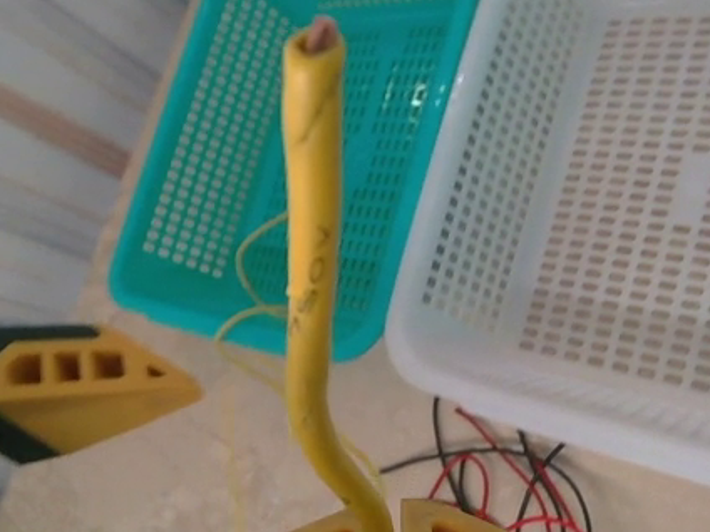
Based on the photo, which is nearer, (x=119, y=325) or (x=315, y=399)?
(x=315, y=399)

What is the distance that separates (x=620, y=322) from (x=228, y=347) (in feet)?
1.101

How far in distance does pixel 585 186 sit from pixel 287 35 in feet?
1.082

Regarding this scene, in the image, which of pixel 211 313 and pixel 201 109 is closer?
pixel 211 313

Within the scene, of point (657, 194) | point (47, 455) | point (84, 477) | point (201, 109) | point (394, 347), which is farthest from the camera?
point (84, 477)

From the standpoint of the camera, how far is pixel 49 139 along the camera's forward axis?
74.4cm

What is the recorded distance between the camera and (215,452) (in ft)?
1.847

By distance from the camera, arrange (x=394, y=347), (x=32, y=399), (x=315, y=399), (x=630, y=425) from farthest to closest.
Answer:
(x=394, y=347), (x=630, y=425), (x=32, y=399), (x=315, y=399)

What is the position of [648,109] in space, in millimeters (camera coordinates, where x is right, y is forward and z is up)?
(202, 445, 107)

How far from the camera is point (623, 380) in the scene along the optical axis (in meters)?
0.402

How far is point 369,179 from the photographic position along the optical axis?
559mm

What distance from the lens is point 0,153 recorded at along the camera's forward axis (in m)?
0.706

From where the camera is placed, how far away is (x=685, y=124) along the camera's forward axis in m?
0.428

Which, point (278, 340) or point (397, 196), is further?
point (397, 196)

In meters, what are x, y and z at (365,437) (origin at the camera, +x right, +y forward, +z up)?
(0.009, 0.492, -0.130)

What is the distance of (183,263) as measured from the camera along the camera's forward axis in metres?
0.572

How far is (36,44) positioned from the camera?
716 mm

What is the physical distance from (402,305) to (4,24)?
0.552m

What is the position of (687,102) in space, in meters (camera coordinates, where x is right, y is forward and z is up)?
(0.222, 0.432, 0.109)

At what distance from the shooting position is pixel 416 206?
1.319ft

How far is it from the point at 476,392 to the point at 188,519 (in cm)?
33.0

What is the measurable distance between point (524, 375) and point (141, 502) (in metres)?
0.373

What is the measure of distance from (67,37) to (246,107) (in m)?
0.274
